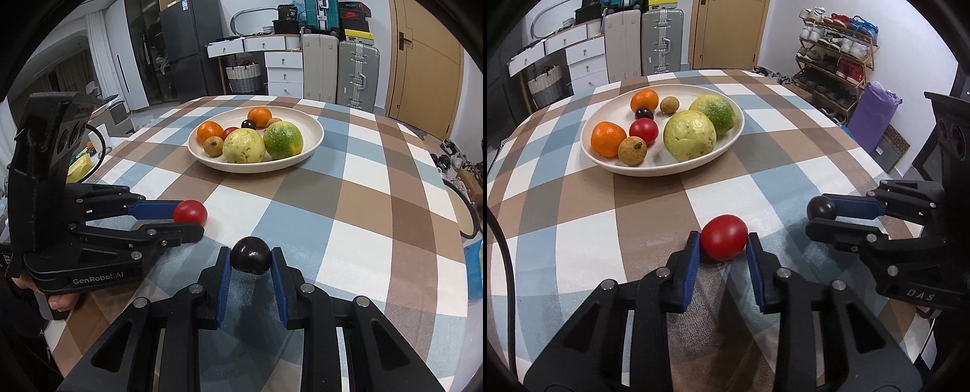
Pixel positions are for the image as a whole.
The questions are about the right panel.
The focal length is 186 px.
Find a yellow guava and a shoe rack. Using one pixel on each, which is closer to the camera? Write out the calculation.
Yellow guava: at (690, 136), depth: about 18.0 cm
Shoe rack: at (834, 61), depth: about 125.3 cm
Comparison: 18.0 < 125.3
Closer: yellow guava
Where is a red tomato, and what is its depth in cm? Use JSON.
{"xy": [724, 237], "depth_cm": 12.2}
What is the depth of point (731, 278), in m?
0.141
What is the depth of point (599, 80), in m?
1.309
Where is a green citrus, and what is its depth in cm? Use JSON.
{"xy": [717, 110], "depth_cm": 21.9}
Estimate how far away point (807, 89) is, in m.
1.605
